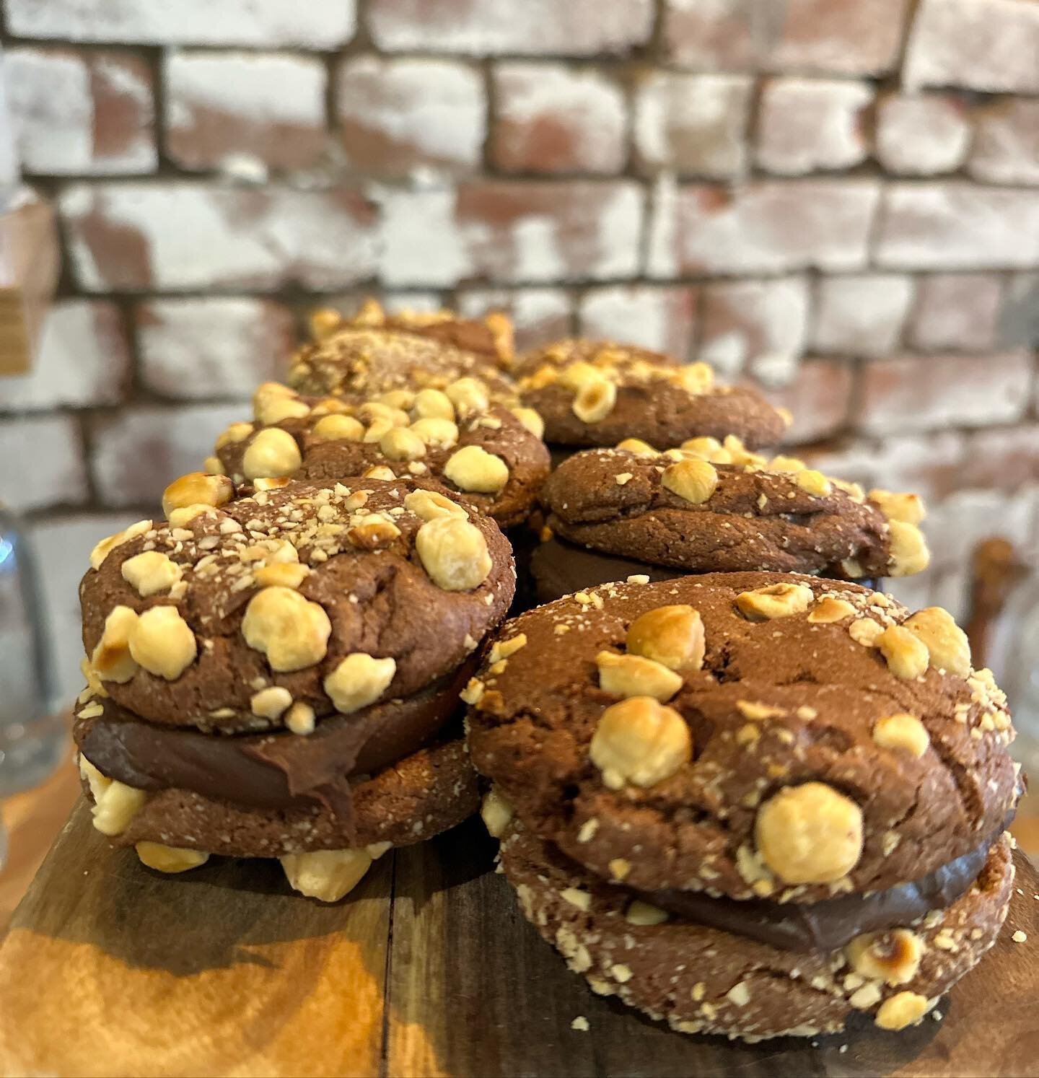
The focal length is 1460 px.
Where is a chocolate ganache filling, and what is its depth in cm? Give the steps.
Pixel: (270, 755)
Opposite edges: (86, 758), (439, 732)
Apparent span = sqrt((439 - 86)^2 + (758 - 732)^2) = 354 px
Real span: about 5.2 cm
Depth = focal length * real span / apparent span = 1460 * 5.2 / 354 = 21.4 cm
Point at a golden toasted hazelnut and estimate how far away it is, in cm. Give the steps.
Pixel: (809, 833)
Opposite edges: (755, 828), (861, 839)
Apparent span = sqrt((861 - 755)^2 + (839 - 828)^2) = 107 px
Real span: about 1.4 cm
Depth = focal length * real span / apparent span = 1460 * 1.4 / 107 = 19.1 cm
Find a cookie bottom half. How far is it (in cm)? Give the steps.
Pixel: (742, 966)
Opposite edges: (527, 918), (962, 975)
Apparent span = sqrt((962 - 527)^2 + (975 - 918)^2) = 439 px
Real span: about 6.2 cm
Depth = focal length * real span / apparent span = 1460 * 6.2 / 439 = 20.6 cm
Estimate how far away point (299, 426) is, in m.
0.28
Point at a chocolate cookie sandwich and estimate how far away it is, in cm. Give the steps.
Pixel: (750, 796)
Opposite edges: (470, 711), (1009, 879)
Apparent span = sqrt((1009 - 470)^2 + (879 - 711)^2) = 565 px
Real span: about 7.9 cm
Depth = focal length * real span / apparent span = 1460 * 7.9 / 565 = 20.4 cm
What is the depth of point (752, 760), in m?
0.20
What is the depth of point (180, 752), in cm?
21.5
